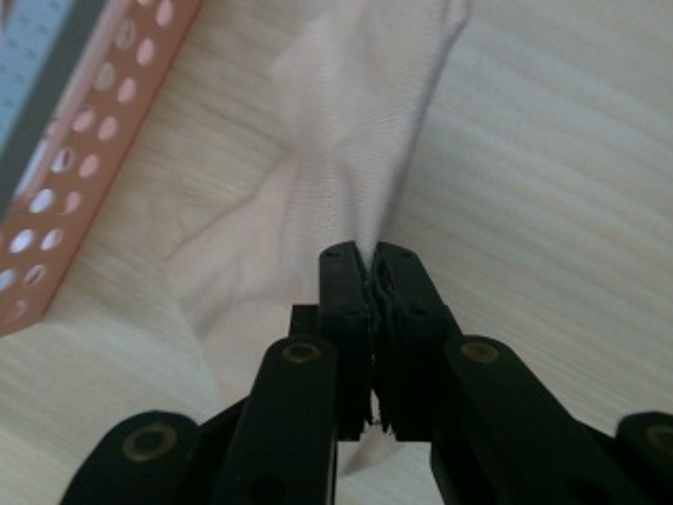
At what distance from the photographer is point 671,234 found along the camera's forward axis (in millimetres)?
175

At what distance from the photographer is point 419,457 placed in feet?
0.604

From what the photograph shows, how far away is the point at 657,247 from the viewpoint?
0.576 feet

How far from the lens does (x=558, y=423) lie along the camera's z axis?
58 mm

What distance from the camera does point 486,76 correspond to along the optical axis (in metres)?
0.176

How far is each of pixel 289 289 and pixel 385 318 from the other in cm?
8.9

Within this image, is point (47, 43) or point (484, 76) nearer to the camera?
point (47, 43)

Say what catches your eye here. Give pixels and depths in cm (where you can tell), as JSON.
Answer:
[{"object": "beige cloth", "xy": [343, 158]}, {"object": "basket", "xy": [38, 230], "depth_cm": 15.2}, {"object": "grey handle plate", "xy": [7, 116], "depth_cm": 10.0}]

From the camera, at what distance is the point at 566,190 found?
0.176m

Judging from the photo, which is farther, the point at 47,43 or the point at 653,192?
the point at 653,192

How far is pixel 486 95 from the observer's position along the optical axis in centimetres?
17.6

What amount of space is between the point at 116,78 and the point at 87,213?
0.183 feet

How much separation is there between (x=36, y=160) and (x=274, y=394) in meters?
0.115

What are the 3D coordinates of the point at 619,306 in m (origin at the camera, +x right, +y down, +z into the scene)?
(0.108, 0.021, 0.177)

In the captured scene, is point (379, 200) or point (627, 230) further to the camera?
point (627, 230)

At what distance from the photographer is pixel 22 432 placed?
0.625 ft

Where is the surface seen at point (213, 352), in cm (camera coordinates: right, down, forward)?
(-5.0, 4.1, 18.4)

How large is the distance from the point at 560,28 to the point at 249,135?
12.6 centimetres
